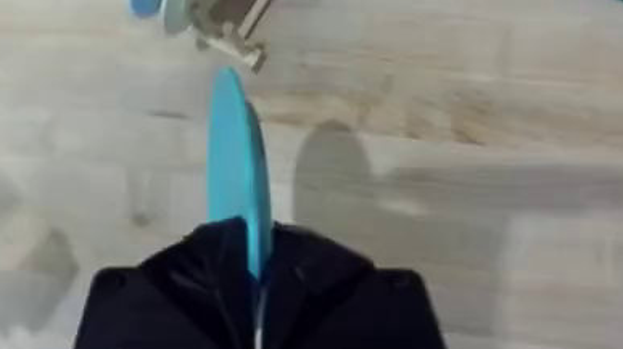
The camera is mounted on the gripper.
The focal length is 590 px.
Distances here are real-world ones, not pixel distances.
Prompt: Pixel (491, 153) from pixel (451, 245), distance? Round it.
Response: About 7 cm.

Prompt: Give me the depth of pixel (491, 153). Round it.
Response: About 44 cm.

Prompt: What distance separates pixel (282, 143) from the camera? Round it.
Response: About 45 cm.

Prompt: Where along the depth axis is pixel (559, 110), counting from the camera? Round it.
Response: About 44 cm.

